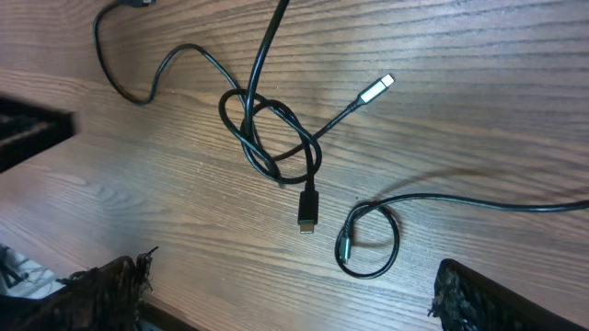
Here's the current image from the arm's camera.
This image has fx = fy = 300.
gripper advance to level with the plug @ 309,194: 92mm
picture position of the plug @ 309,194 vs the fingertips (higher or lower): higher
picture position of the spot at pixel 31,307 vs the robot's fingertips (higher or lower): lower
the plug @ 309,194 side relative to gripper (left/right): right
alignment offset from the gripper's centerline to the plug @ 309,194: right: 11mm, then down: 24mm
